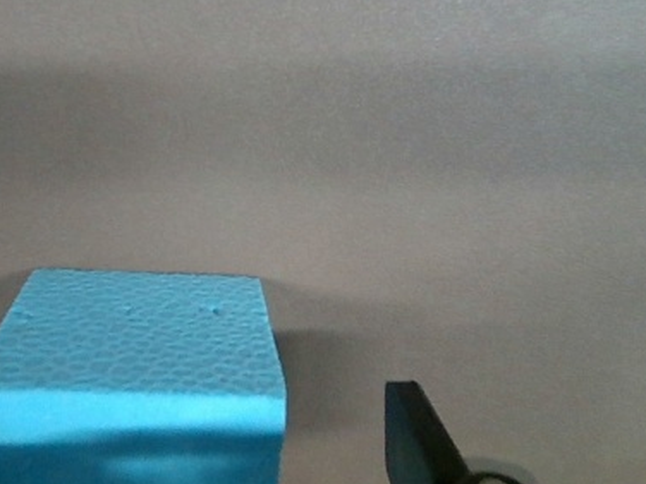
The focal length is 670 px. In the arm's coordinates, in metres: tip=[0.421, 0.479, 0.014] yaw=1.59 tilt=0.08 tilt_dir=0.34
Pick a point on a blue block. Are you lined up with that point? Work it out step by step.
Blue block: at (126, 392)
Spot straight below the gripper: (192, 392)
Gap right in the picture ≈ -0.010 m
Gap up in the picture ≈ 0.025 m
Picture right, in the arm's axes = (cos(yaw), sin(yaw)) = (cos(1.59), sin(1.59)) = (-0.019, 1.000)
Picture up, in the arm's axes = (-sin(yaw), cos(yaw)) = (-1.000, -0.019)
Move = gap right × picture right + gap up × picture up = -0.010 × (-0.019, 1.000) + 0.025 × (-1.000, -0.019) = (-0.025, -0.010) m
New position = tip + move = (0.421, 0.479) + (-0.025, -0.010) = (0.396, 0.469) m
Length of the move = √((-0.025)² + (-0.010)²) = 0.027 m
Lined up (within 0.02 m)? 0.027 ≥ 0.02, so no
